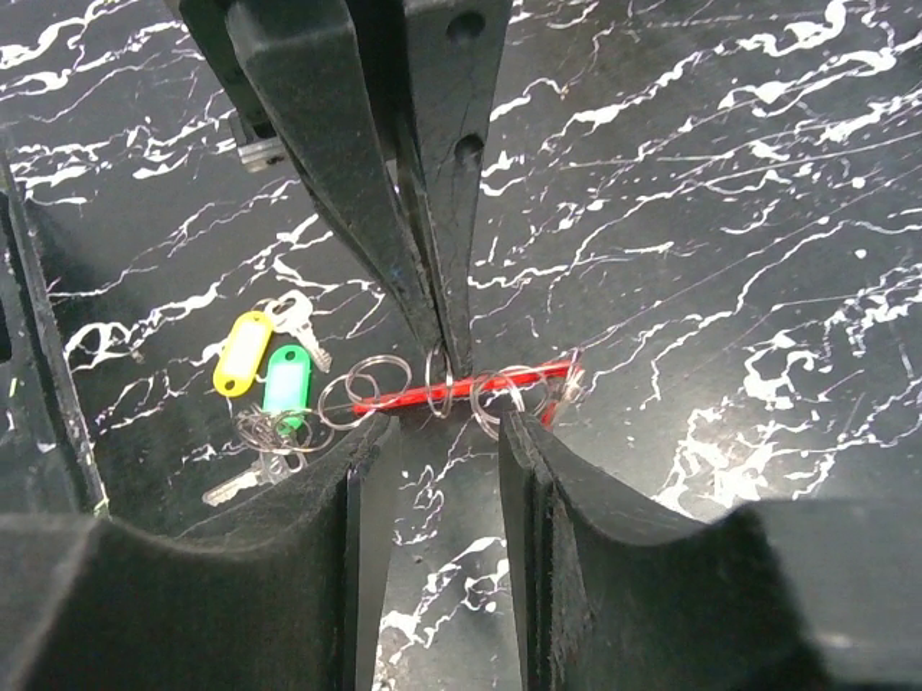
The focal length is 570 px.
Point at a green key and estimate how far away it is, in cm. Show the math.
Location: (290, 363)
Endpoints: (284, 411), (292, 345)
Apparent span = √((292 - 284)² + (411 - 345)²) = 66 px
Real span ≈ 3.6 cm
Depth = focal length × real span / apparent span = 570 × 3.6 / 66 = 31.1 cm
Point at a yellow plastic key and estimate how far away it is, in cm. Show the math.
Location: (245, 349)
Endpoints: (226, 394), (259, 312)
Apparent span = √((259 - 226)² + (394 - 312)²) = 88 px
Real span ≈ 4.8 cm
Depth = focal length × real span / apparent span = 570 × 4.8 / 88 = 31.1 cm
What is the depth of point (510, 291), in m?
0.310
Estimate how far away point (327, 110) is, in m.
0.116
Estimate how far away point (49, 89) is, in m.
0.387
